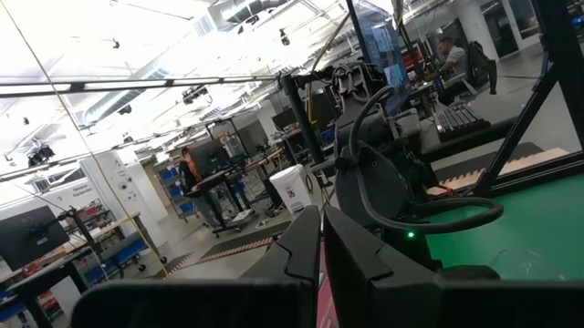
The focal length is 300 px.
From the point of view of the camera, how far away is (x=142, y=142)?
5.275 metres

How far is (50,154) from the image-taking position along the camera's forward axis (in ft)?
15.179

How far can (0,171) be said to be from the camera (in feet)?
13.861

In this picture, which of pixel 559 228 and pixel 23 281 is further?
pixel 23 281

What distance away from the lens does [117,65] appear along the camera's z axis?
3827 millimetres

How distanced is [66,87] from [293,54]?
3.572 meters

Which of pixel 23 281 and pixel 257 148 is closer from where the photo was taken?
pixel 23 281

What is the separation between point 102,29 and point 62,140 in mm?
2357

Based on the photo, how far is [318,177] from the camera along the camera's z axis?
128.2 centimetres

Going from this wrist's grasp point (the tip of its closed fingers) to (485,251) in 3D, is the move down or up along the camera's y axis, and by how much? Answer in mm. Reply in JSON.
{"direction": "down", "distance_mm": 131}

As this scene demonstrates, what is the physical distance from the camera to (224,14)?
12.318 feet

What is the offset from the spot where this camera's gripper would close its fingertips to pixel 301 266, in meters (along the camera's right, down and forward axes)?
(-0.009, 0.002, -0.047)

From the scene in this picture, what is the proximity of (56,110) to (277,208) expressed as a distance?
11.733 ft

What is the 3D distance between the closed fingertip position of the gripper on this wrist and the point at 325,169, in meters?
1.108

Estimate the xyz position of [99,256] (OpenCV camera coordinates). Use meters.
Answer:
(-1.881, 0.863, 2.815)

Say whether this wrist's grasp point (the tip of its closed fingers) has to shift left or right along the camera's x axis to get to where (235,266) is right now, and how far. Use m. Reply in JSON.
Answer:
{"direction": "left", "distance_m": 0.664}

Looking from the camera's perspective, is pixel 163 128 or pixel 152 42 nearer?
pixel 152 42

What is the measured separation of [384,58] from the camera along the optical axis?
113.9cm

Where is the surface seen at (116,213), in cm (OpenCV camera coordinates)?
(-288.7, 75.9, 475.3)

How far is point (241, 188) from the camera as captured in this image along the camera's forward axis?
4.983m

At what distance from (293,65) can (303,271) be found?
220.69 inches

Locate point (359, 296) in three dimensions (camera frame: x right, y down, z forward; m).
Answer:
(0.015, 0.029, 0.066)

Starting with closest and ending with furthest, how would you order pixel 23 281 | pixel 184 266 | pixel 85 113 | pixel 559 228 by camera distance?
pixel 559 228 → pixel 23 281 → pixel 184 266 → pixel 85 113

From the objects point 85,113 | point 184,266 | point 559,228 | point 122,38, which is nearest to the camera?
point 559,228

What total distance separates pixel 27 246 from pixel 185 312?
3.366 m

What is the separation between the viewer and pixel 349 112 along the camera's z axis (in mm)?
400

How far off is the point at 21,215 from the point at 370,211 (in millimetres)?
3328
